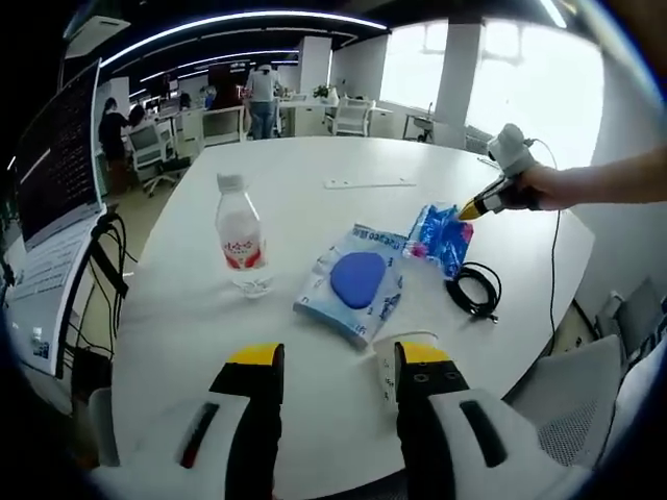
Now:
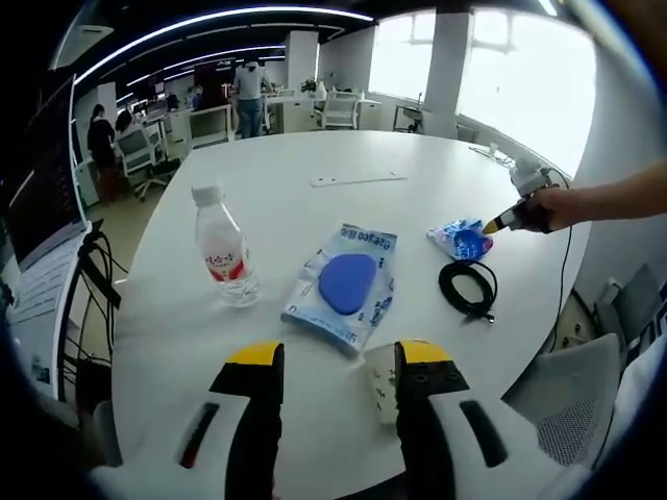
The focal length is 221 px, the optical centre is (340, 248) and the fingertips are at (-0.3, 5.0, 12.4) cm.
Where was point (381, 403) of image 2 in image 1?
[389, 394]
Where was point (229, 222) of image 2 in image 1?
[251, 210]
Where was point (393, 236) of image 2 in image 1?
[402, 238]
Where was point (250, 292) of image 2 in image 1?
[263, 283]
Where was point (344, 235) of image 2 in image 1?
[356, 235]
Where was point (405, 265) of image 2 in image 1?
[414, 265]
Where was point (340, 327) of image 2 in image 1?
[350, 320]
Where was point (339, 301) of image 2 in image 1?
[349, 295]
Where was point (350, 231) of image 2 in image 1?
[362, 231]
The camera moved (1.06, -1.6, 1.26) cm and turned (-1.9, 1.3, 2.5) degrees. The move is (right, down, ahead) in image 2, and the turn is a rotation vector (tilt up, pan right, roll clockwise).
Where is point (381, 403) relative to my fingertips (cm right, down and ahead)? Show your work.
Match in image 1: (389, 394)
Lens distortion: too large to triangulate
Depth by eye ≈ 16.8 cm
Right of the camera ≈ 3.9 cm
Down from the camera ≈ 14.7 cm
From the fingertips = (right, down, depth) − fingertips = (3.9, 14.7, 16.8) − (-0.3, 5.0, 12.4) = (4.2, 9.7, 4.4) cm
Is that point where the fingertips would close? no
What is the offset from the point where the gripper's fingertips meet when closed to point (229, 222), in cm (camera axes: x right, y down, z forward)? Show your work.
Match in image 1: (251, 210)
Lens distortion: small
Corrected for the turn = (251, 210) rotated by (1.9, -1.3, -2.5) degrees = (243, 206)
Parallax in y = 206 − 222 = -16 px
Pixels from centre = 206 − 248 = -42 px
Depth = (focal length × move down − pixels from centre × move ahead) ÷ parallax = (221 × (-1.6) − (-42) × 1.26) ÷ (-16) = (-353.6 − (-52.92)) ÷ (-16) = -300.68 ÷ (-16) = 18.8 cm
Right of the camera ≈ -10.4 cm
Down from the camera ≈ -2.4 cm
From the fingertips = (right, down, depth) − fingertips = (-10.4, -2.4, 18.8) − (-0.3, 5.0, 12.4) = (-10.1, -7.4, 6.4) cm
Is that point where the fingertips would close? no
